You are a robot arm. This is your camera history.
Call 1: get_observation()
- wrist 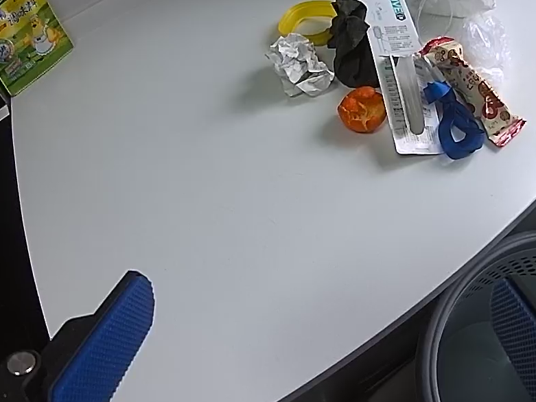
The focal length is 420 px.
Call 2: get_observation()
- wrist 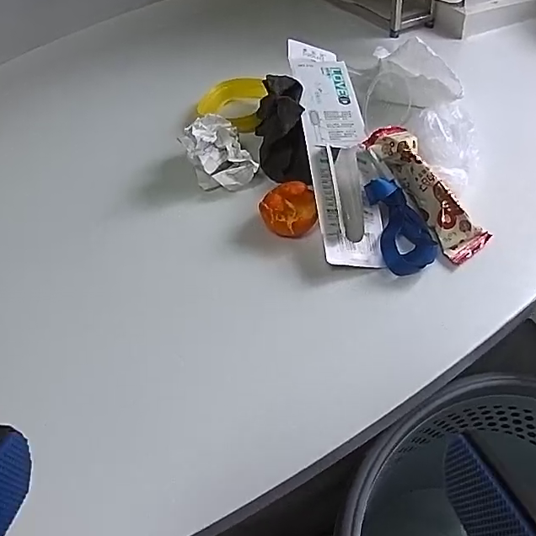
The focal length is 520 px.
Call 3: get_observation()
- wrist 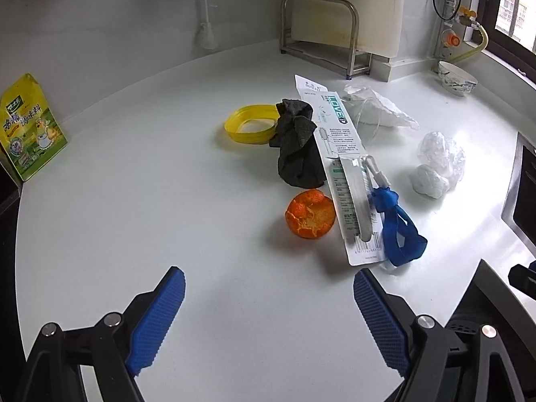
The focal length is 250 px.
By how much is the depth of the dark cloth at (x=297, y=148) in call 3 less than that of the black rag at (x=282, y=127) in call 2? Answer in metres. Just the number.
0.171
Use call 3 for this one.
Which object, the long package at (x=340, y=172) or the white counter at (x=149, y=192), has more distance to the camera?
white counter
